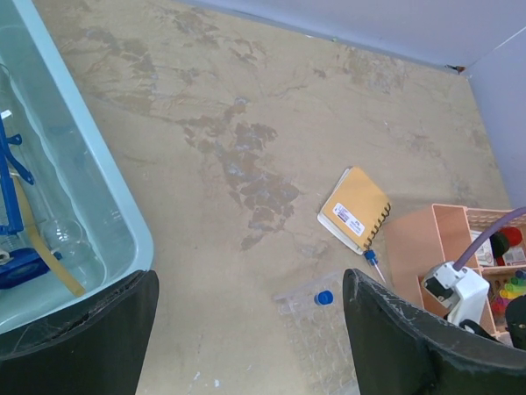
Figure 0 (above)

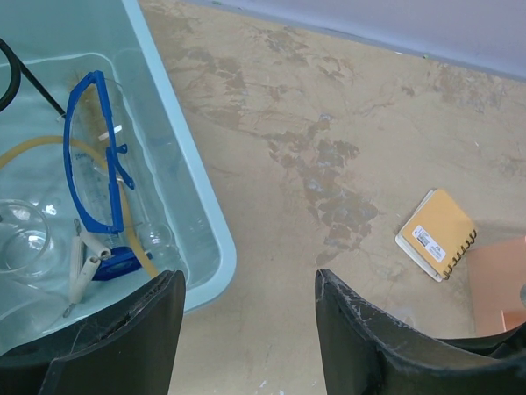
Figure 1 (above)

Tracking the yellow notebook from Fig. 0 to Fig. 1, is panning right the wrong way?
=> no
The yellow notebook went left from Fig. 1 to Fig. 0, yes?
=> yes
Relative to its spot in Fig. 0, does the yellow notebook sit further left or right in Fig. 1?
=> right
